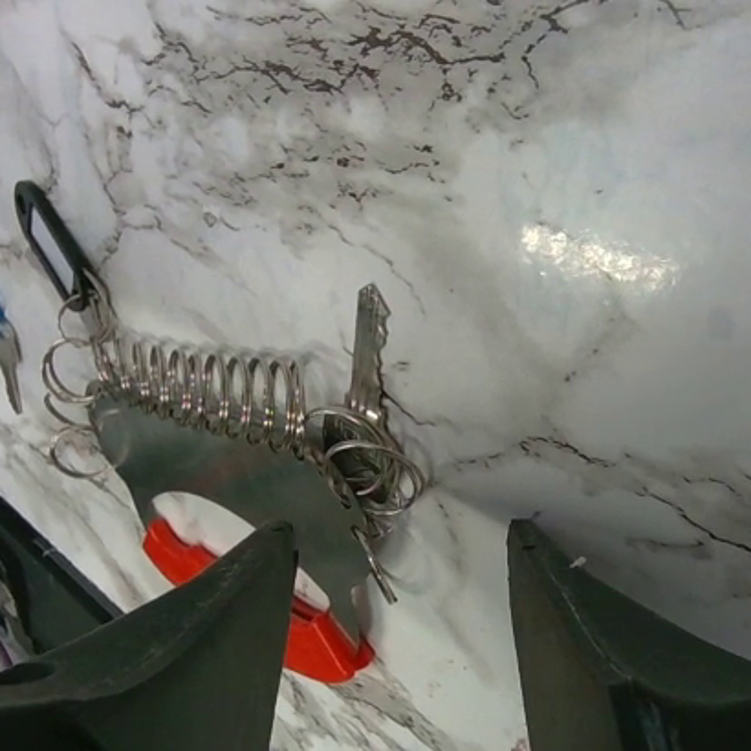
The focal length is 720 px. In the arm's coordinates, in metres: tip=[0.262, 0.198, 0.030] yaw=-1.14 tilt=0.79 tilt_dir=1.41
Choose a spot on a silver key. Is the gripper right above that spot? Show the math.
Silver key: at (2, 339)
Where the gripper would land: (453, 499)
Offset right in the picture: about -0.233 m
Offset up in the picture: about -0.009 m, after correcting for the viewing angle (in raw pixels, the point is above the landing spot)
Picture right, in the arm's axes = (cos(yaw), sin(yaw)) = (cos(-1.14), sin(-1.14)) = (0.418, -0.909)
Picture up, in the arm's axes = (-sin(yaw), cos(yaw)) = (0.909, 0.418)
Move = offset right * picture right + offset up * picture up = -0.233 * (0.418, -0.909) + (-0.009) * (0.909, 0.418) = (-0.106, 0.208) m
Target = tip + move = (0.262, 0.198) + (-0.106, 0.208) = (0.156, 0.406) m
Length of the move = sqrt((-0.106)^2 + 0.208^2) = 0.233 m
Lined up (within 0.02 m)? 0.233 >= 0.02, so no
